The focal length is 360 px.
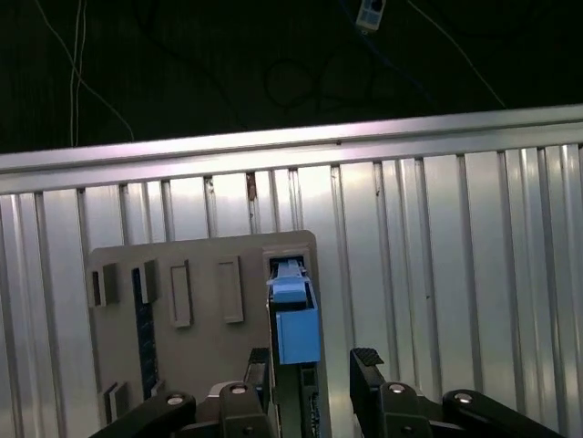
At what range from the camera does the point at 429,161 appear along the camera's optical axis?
1.122 feet

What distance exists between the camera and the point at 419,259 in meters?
0.34

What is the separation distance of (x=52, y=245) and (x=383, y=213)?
31.5 centimetres

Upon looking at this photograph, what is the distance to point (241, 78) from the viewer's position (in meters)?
1.17

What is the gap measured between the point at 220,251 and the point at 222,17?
108.5 centimetres

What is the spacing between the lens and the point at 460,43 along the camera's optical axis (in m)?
1.18

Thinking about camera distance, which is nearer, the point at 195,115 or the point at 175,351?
the point at 175,351

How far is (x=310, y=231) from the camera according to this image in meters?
0.34

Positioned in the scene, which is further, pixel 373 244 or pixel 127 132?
pixel 127 132

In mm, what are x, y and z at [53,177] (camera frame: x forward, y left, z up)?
(336, 222, 43)

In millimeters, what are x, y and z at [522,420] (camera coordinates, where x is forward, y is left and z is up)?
(100, -65, -55)

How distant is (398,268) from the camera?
13.49 inches

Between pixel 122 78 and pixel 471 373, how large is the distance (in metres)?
1.25

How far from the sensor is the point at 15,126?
1167 millimetres

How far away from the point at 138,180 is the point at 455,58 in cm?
119.5

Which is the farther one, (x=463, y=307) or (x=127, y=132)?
(x=127, y=132)

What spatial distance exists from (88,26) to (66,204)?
112.1cm

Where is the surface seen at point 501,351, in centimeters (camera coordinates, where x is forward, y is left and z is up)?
(34.5, -20.4, -12.4)

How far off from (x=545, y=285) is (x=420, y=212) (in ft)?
0.46

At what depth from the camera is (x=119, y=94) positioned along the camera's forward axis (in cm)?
116.6

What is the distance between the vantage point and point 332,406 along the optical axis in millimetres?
341
